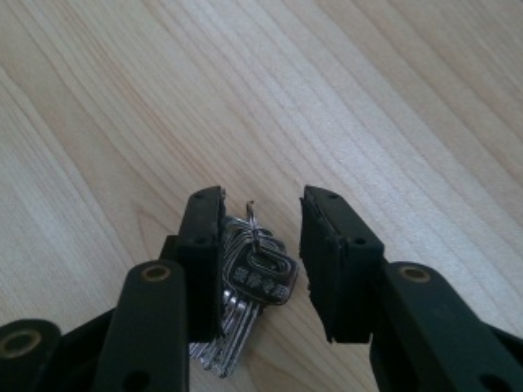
estimated 3D distance, point (100, 121) to the keys near (252, 283) (centimeters): 9.3
the keys near (252, 283) camera range (centimeters): 13.1
point (117, 286) depth estimate (centimeters): 14.3
viewer distance to point (388, 57) (centimeters): 14.4
point (440, 252)–point (117, 286) distance (centimeters): 12.8
